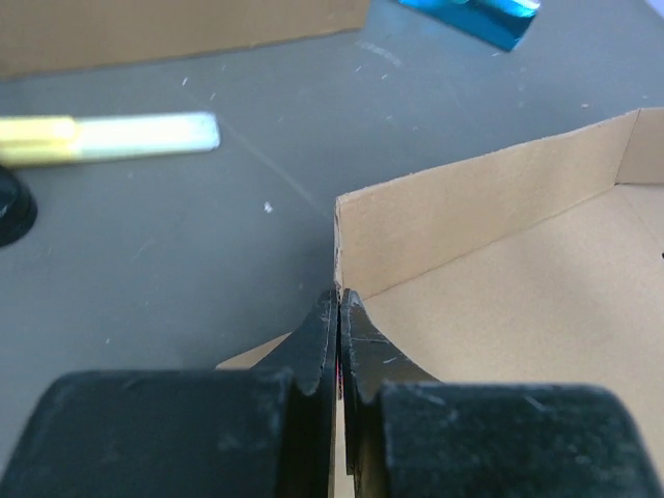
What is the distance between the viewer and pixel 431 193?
201 millimetres

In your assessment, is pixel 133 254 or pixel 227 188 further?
pixel 227 188

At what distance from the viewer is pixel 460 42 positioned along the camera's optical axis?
0.366 metres

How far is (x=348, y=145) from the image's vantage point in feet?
0.905

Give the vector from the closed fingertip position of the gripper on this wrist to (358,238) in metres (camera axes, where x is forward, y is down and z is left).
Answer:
(0.041, -0.025, -0.009)

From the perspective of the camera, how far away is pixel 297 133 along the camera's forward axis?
0.269 meters

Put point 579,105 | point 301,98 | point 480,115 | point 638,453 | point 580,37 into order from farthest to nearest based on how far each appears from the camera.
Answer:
point 580,37
point 579,105
point 480,115
point 301,98
point 638,453

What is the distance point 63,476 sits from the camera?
2.9 centimetres

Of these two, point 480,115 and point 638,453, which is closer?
point 638,453

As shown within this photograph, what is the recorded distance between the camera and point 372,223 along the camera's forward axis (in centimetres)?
19.0

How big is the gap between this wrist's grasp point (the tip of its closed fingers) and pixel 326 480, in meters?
0.080

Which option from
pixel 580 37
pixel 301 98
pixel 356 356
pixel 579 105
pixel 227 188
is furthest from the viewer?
pixel 580 37

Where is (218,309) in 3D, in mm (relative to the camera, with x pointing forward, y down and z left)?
(205, 30, 60)

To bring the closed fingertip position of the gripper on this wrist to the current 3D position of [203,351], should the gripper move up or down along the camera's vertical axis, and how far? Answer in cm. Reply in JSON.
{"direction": "down", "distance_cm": 3.0}

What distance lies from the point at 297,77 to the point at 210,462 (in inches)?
11.76

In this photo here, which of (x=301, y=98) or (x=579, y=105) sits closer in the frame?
(x=301, y=98)

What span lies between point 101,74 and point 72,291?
0.470ft

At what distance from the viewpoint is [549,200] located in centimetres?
27.4

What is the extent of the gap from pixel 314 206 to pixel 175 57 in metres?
0.142

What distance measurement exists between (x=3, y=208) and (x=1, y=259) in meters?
0.026

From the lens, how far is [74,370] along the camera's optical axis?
177 millimetres

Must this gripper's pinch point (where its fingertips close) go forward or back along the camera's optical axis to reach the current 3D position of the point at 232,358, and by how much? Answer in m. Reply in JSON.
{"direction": "forward", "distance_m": 0.046}

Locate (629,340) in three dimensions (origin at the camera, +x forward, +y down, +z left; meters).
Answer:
(0.252, 0.057, -0.183)

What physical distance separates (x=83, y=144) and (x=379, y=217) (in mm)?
161

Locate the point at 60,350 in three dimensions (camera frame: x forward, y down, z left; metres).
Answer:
(0.179, 0.045, 0.123)

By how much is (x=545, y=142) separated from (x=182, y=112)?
22.0cm

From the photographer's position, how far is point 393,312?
227 mm
